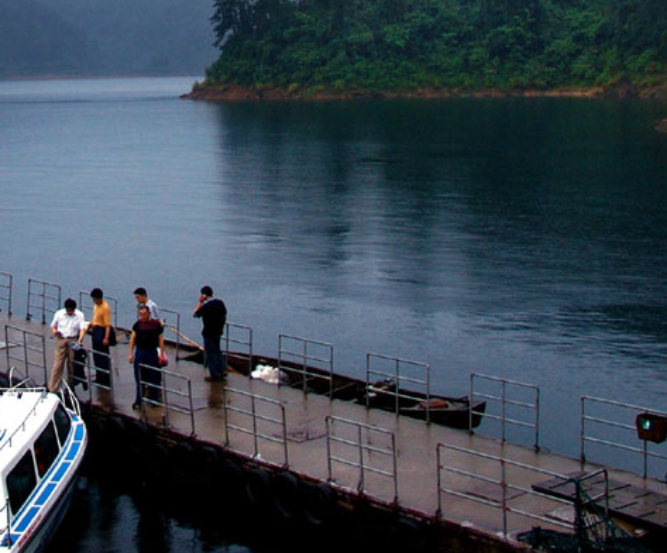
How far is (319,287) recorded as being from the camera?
4376cm

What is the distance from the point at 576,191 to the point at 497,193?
3.95 meters

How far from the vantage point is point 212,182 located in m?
77.0

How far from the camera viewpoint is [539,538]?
1898 cm

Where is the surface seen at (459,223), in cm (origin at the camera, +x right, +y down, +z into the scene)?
(555, -237, 5665)

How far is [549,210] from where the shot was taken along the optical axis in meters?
59.3

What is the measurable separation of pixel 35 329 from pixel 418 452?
14071 mm

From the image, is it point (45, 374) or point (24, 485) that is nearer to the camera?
point (24, 485)

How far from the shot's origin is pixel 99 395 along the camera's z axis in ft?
88.3

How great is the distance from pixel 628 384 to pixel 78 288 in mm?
20557

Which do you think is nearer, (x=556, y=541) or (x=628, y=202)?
(x=556, y=541)

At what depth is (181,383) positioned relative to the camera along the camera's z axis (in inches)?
1089

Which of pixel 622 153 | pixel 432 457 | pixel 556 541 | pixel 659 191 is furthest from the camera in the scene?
pixel 622 153

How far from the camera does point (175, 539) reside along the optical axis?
74.6ft

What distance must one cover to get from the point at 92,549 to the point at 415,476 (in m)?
5.89

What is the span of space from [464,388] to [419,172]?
46044 millimetres

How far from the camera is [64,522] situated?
77.1 ft

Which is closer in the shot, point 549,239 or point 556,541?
point 556,541

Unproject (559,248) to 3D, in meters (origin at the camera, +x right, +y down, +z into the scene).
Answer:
(8.72, -1.09, 49.92)

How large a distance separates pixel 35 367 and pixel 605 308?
18.5 m

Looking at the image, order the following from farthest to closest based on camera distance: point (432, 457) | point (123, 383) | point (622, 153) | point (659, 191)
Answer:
point (622, 153)
point (659, 191)
point (123, 383)
point (432, 457)

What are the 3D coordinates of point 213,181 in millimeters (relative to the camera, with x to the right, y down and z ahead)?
(-7475, -5943, 77902)

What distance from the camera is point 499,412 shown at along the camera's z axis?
28912 millimetres
